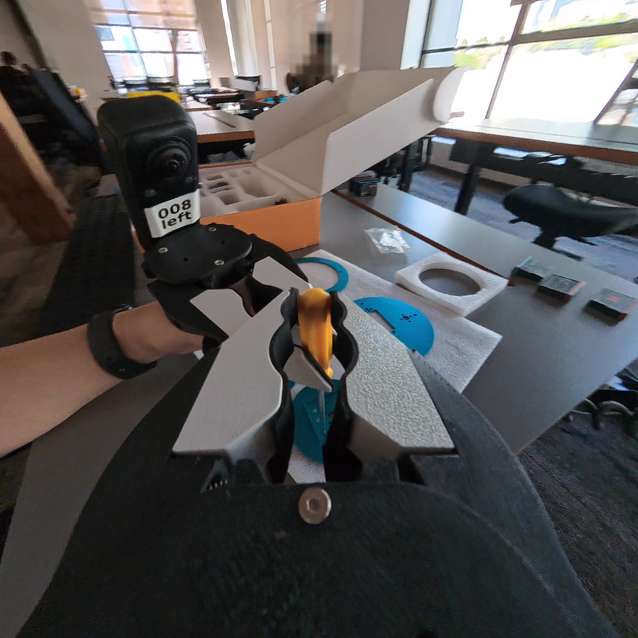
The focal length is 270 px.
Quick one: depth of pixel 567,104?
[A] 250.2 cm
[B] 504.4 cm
A
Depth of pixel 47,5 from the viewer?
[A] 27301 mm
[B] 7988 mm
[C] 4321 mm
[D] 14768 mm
C
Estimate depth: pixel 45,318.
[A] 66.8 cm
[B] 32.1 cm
B
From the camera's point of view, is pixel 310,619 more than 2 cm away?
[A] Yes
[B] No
A
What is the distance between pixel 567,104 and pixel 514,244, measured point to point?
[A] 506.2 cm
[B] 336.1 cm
B
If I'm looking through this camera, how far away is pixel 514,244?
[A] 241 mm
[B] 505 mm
B
